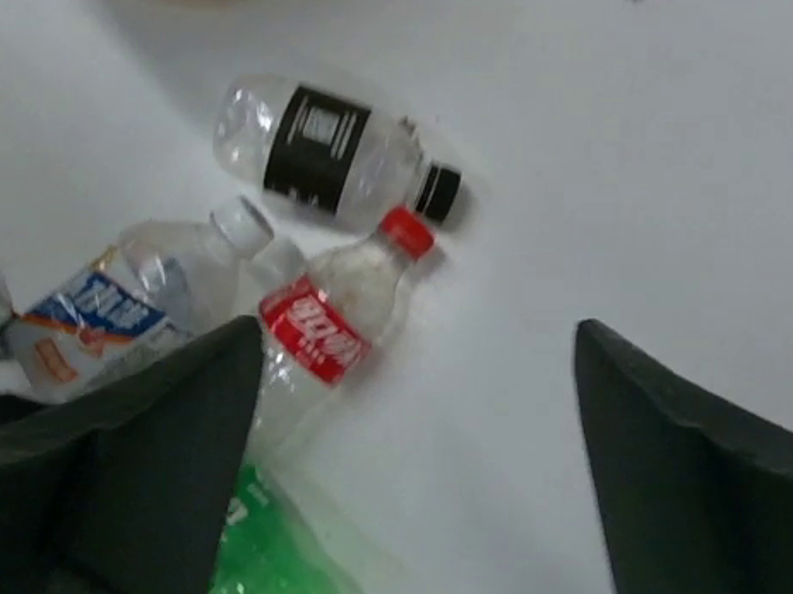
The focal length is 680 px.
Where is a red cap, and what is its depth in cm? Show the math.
Pixel: (401, 225)
Edge pixels: (388, 212), (427, 251)
Size in pixels = sqrt((427 - 388)**2 + (251 - 212)**2) = 55 px
Actual size ~ 2.9 cm
Depth = focal length * actual size / size in pixels = 680 * 2.9 / 55 = 35.9 cm
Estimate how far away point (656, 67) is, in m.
0.406
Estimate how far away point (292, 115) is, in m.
0.349
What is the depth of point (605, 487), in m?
0.123
